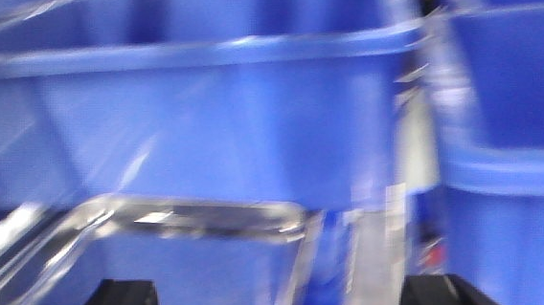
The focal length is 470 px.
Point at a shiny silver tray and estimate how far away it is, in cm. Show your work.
Pixel: (228, 266)
Edges: (5, 268), (306, 281)
Size in the image = sqrt((306 - 5)^2 + (281 - 268)^2) = 301 px
Actual size: about 28.1 cm
Distance from the camera = focal length * actual size / size in the image = 470 * 28.1 / 301 = 43.9 cm
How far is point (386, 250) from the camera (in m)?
0.402
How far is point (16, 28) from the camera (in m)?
0.557
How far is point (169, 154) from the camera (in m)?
0.449
